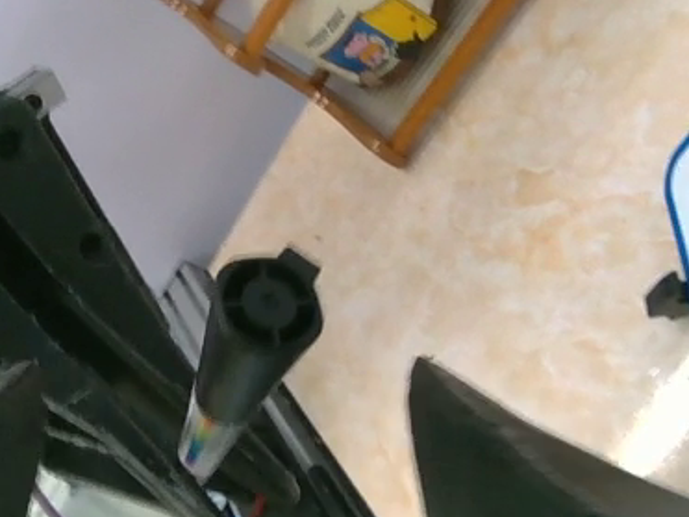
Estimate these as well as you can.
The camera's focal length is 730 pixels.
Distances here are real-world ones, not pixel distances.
distance point x=425, y=312 and point x=426, y=236
Reply in plain English.
=> Between point x=425, y=312 and point x=426, y=236, the distance is 6.2 cm.
quick q: point x=438, y=271 farther from cam than point x=286, y=154? Write 1 for yes and 0 for no.
=> 0
Estimate the distance that separates point x=688, y=358 and point x=286, y=154. Reply in plain English.
=> The distance from point x=688, y=358 to point x=286, y=154 is 46.6 cm.
Distance from camera: which is greater, point x=426, y=236 or point x=641, y=421? Reply in plain English.
=> Checking point x=426, y=236 against point x=641, y=421, the farther from the camera turns out to be point x=426, y=236.
I wonder if point x=688, y=358 is further away from the camera than point x=563, y=13. Write 1 for yes and 0 for no.
=> 0
